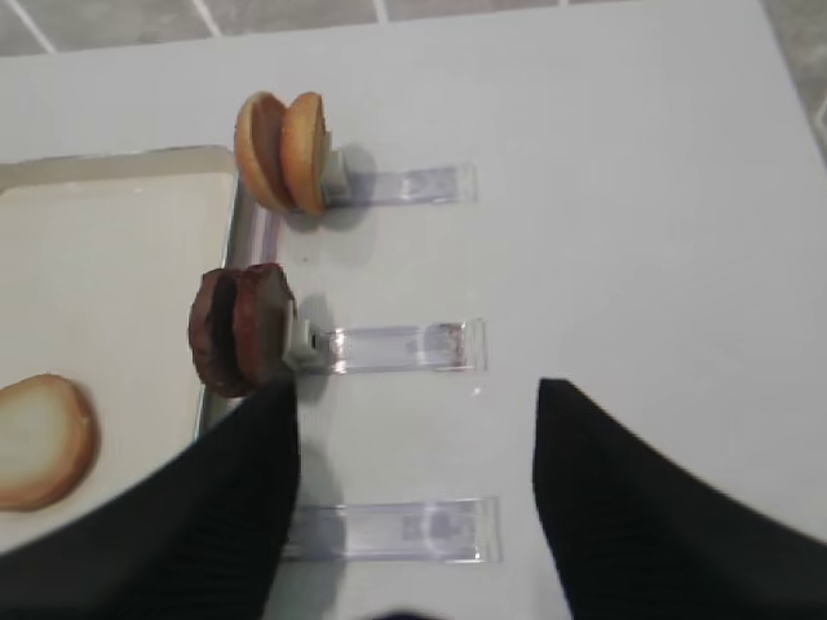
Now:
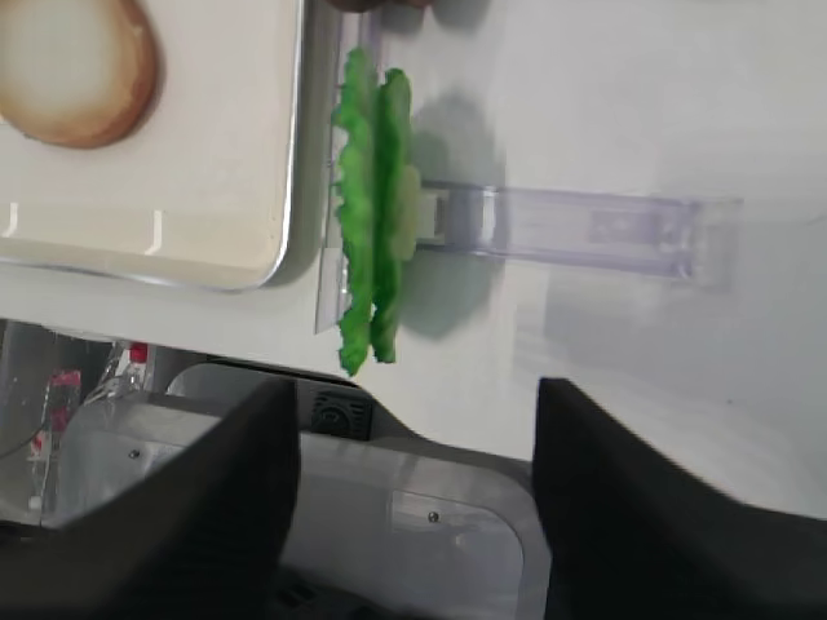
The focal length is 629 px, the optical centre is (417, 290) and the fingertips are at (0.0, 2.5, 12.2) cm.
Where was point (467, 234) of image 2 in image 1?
[316, 544]
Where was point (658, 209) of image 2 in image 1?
[445, 510]
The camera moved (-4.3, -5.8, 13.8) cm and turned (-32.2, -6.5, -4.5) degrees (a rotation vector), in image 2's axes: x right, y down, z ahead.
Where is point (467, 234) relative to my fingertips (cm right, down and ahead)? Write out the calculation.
Same point in image 1: (316, 544)
Lens distortion: small
With the camera's turn undone = (316, 544) rotated by (32.2, 6.5, 4.5) degrees = (389, 171)
Parallax in x = 389 - 467 = -78 px
Pixels from centre = 389 - 417 = -28 px
Depth = (focal length * move right - pixels from centre * move ahead) / parallax = (629 * (-4.3) - (-28) * 13.8) / (-78) = (-2704.7 - (-386.4)) / (-78) = -2318.3 / (-78) = 29.7 cm
Right of the camera = (x - centre x) * depth / focal length = (467 - 417) * 29.7 / 629 = 2.4 cm
Down from the camera = (y - centre y) * depth / focal length = (234 - 290) * 29.7 / 629 = -2.6 cm
Offset = (right, down, depth) - fingertips = (2.4, -2.6, 29.7) - (0.0, 2.5, 12.2) = (2.4, -5.1, 17.5) cm
Between the fingers? no
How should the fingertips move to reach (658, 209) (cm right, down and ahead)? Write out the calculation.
Same point in image 1: (445, 510)
Lens distortion: small
With the camera's turn undone = (445, 510) rotated by (32.2, 6.5, 4.5) degrees = (514, 150)
Parallax in x = 514 - 658 = -144 px
Pixels from centre = 514 - 417 = 97 px
Depth = (focal length * move right - pixels from centre * move ahead) / parallax = (629 * (-4.3) - 97 * 13.8) / (-144) = (-2704.7 - 1338.6) / (-144) = -4043.3 / (-144) = 28.1 cm
Right of the camera = (x - centre x) * depth / focal length = (658 - 417) * 28.1 / 629 = 10.8 cm
Down from the camera = (y - centre y) * depth / focal length = (209 - 290) * 28.1 / 629 = -3.6 cm
Offset = (right, down, depth) - fingertips = (10.8, -3.6, 28.1) - (0.0, 2.5, 12.2) = (10.8, -6.1, 15.9) cm
Between the fingers? no
